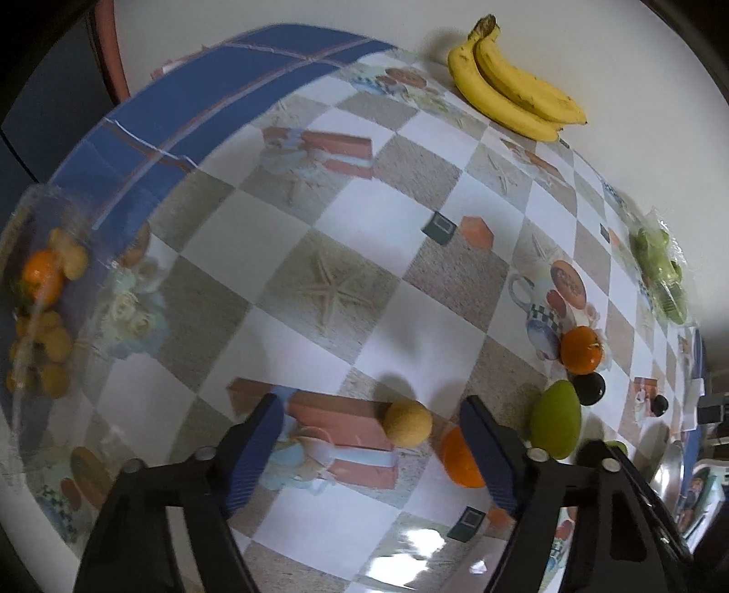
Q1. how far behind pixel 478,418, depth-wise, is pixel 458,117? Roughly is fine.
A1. The gap is 14 cm.

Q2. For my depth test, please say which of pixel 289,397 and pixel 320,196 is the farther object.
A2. Pixel 320,196 is the more distant one.

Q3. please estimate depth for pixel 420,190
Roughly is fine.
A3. Estimated at 19 cm.

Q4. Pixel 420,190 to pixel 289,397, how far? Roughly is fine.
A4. Straight line: 17 cm.

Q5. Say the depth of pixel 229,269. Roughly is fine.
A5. Its depth is about 15 cm.

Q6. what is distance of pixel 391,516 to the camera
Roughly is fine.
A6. It's 13 cm away.

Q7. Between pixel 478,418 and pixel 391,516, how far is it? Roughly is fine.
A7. ~9 cm

